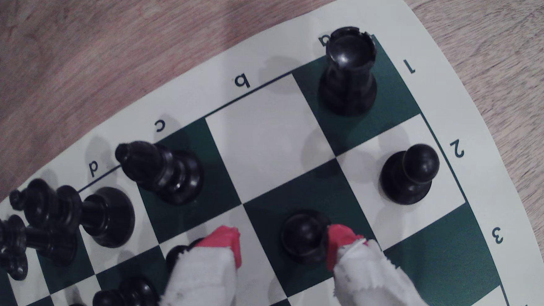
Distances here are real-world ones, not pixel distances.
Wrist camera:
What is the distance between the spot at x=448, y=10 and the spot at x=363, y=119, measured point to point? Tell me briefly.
Estimated: 6.9 cm.
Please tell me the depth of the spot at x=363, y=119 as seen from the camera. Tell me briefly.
13.8 cm, roughly.
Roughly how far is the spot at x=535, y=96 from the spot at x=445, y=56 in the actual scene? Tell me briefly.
4.8 cm or so.
